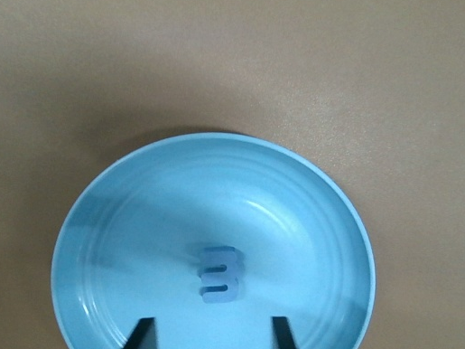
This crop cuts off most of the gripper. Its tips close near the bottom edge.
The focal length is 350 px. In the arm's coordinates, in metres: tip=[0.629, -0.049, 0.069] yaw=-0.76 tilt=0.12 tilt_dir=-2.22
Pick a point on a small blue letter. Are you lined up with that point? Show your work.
Small blue letter: at (220, 276)
Going straight down, the gripper lands at: (217, 275)
Gap right in the image ~ 0.002 m
Gap up in the image ~ -0.001 m
Image right, in the arm's axes = (cos(yaw), sin(yaw)) = (cos(-0.76), sin(-0.76)) = (0.725, -0.689)
Image up, in the arm's axes = (-sin(yaw), cos(yaw)) = (0.689, 0.725)
Move = gap right * image right + gap up * image up = 0.002 * (0.725, -0.689) + (-0.001) * (0.689, 0.725) = (0.001, -0.002) m
New position = tip + move = (0.629, -0.049) + (0.001, -0.002) = (0.630, -0.051) m
Distance to move = sqrt(0.001**2 + (-0.002)**2) = 0.002 m
Lined up (within 0.02 m)? 0.002 < 0.02, so yes
